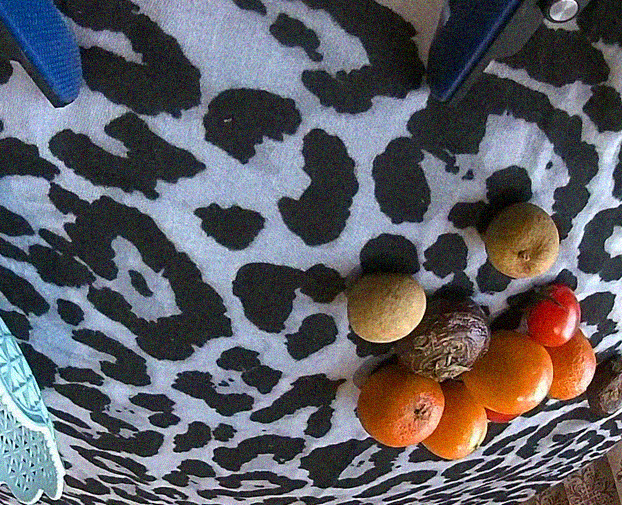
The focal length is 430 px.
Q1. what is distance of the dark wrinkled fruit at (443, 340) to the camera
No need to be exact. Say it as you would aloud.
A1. Sixteen centimetres.

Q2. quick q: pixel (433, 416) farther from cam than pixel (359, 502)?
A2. No.

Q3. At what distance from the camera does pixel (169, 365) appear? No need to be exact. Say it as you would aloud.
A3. Seventeen centimetres.

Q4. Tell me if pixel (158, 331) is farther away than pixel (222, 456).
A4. No.

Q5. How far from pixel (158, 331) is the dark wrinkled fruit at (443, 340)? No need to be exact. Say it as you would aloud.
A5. Eleven centimetres.

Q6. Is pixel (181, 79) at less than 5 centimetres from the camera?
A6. No.

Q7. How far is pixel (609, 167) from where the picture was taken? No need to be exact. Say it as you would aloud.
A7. Thirteen centimetres.

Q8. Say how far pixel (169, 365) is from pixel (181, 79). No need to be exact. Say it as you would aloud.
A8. Twelve centimetres.

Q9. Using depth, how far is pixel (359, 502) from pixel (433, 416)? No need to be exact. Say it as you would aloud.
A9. Nineteen centimetres.

